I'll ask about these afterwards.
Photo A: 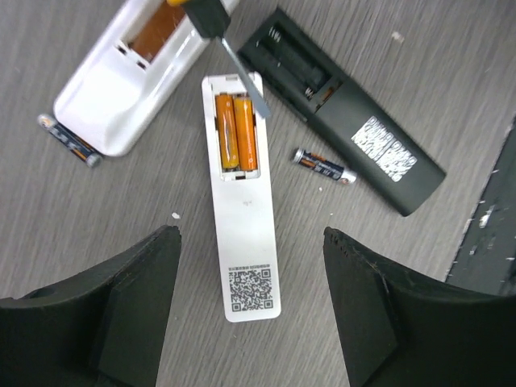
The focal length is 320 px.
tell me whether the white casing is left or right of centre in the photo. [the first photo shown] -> Left.
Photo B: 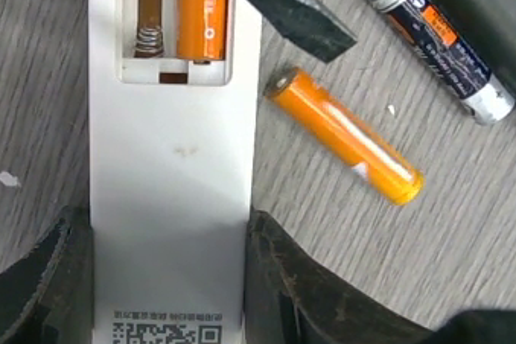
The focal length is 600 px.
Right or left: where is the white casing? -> Left.
